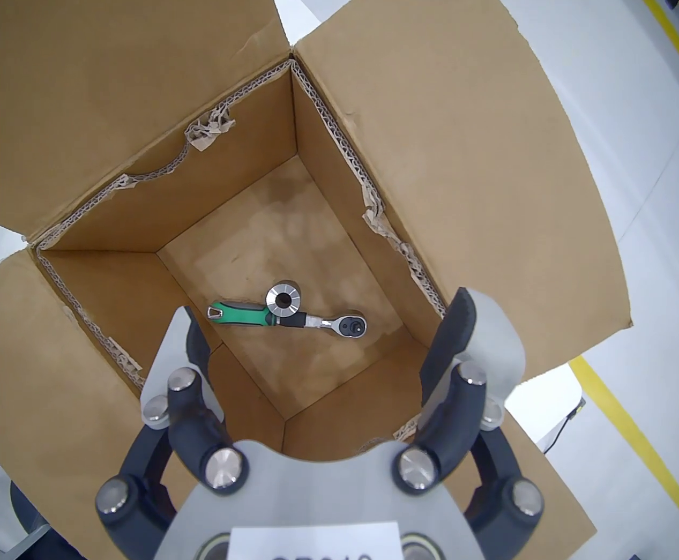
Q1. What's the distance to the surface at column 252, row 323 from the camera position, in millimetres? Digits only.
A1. 326

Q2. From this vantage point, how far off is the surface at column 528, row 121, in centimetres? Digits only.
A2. 17.0

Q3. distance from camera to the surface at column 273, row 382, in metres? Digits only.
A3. 0.350

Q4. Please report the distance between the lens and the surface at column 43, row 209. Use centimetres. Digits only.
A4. 16.5

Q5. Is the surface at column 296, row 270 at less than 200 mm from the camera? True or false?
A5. False

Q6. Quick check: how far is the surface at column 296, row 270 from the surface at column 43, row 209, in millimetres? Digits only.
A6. 234

